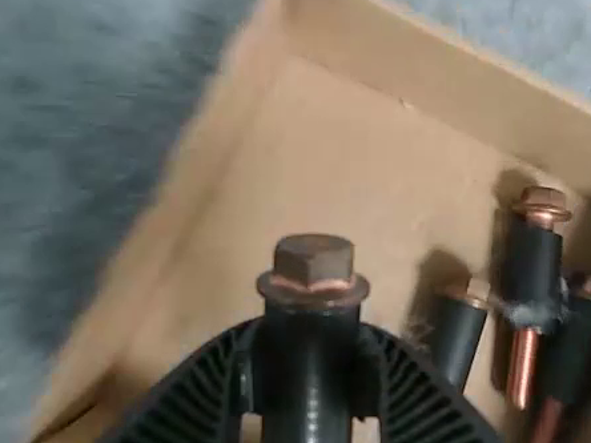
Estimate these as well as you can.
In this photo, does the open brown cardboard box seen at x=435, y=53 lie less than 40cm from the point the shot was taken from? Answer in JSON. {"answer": true}
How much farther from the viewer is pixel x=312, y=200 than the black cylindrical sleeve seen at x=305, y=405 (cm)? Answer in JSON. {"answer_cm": 12.3}
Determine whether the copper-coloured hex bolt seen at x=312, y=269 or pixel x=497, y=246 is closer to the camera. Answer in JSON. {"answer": "copper-coloured hex bolt seen at x=312, y=269"}
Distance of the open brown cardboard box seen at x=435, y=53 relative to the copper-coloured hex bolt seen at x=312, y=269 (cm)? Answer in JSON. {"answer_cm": 12.1}
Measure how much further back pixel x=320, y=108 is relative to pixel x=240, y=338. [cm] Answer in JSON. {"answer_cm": 12.4}
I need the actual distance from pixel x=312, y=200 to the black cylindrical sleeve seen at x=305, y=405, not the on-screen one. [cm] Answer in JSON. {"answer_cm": 12.9}
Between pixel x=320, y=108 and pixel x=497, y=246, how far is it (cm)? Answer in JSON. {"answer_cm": 8.8}
